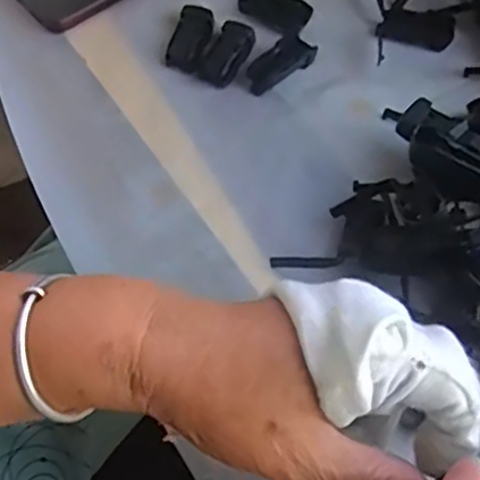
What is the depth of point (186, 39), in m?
0.435
